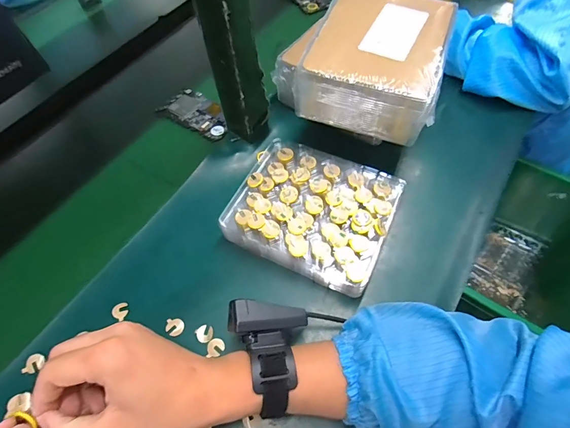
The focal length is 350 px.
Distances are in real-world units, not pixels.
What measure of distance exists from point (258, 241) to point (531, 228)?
675 mm

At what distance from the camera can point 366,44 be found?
369 mm

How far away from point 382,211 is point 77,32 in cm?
82.6

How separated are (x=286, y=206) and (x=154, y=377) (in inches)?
8.44

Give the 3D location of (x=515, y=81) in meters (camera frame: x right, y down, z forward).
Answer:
(0.327, -0.188, 0.496)

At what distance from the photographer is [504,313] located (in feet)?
1.625

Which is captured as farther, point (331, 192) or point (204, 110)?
point (204, 110)

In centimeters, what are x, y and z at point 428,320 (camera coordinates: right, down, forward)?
(12.8, 9.4, 31.0)

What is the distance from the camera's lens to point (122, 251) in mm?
399

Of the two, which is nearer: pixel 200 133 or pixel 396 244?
pixel 396 244

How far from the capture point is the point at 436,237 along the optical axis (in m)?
0.420

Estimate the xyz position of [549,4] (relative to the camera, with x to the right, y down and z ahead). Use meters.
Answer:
(0.347, -0.275, 0.459)

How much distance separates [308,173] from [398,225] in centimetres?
12.9

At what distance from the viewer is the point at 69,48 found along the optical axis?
800 mm

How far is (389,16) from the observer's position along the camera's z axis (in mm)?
394

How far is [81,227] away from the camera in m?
0.438

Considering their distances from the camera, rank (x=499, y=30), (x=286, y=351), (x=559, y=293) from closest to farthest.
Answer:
1. (x=286, y=351)
2. (x=499, y=30)
3. (x=559, y=293)

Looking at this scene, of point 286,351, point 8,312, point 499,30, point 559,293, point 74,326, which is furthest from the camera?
point 559,293

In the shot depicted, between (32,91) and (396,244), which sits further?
(32,91)

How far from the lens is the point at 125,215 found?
45.3cm

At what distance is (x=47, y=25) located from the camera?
774 millimetres

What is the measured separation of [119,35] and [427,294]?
0.898 m

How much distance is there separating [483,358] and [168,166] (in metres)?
0.426
